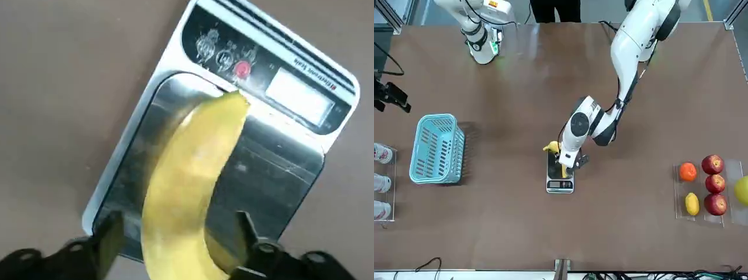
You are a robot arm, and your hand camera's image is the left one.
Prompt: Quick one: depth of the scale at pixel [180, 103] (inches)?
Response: 6.8 in.

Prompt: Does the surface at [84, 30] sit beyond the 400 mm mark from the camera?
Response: No.

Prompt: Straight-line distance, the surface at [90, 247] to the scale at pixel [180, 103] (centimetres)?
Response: 10.2 cm.

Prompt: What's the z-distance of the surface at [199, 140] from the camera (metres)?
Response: 0.142 m.

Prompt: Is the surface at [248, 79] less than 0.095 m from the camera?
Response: No.

